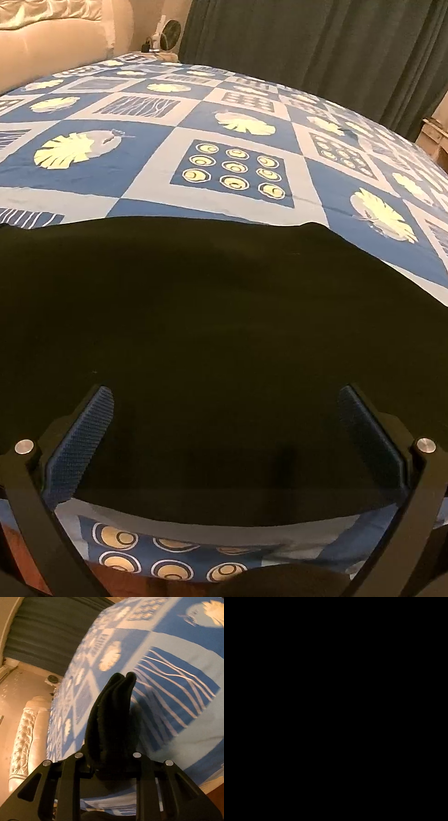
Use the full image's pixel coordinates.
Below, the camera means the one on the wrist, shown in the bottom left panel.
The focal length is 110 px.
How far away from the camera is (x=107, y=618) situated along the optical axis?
59.1 centimetres

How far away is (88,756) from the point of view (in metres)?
0.074

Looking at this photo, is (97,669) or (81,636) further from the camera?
(81,636)

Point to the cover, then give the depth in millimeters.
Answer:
(185, 693), 114 millimeters

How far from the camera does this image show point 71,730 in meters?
0.459

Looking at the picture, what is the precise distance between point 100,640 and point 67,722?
0.496 metres

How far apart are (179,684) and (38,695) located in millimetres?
2707

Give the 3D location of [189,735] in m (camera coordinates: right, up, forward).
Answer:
(0.093, -0.032, 0.099)

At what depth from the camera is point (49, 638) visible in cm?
195.9

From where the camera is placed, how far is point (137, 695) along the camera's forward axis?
0.610 feet

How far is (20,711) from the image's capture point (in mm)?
1548

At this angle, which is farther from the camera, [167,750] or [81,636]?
[81,636]

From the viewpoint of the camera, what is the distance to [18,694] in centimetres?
173.2

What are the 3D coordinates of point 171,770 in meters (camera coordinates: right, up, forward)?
(0.041, -0.042, 0.056)

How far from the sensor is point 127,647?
0.254 meters

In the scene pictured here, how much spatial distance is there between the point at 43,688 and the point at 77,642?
4.937 feet

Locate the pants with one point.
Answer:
[115, 710]

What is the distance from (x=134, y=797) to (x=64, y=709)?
72.7cm

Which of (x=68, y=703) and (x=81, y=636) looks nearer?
(x=68, y=703)
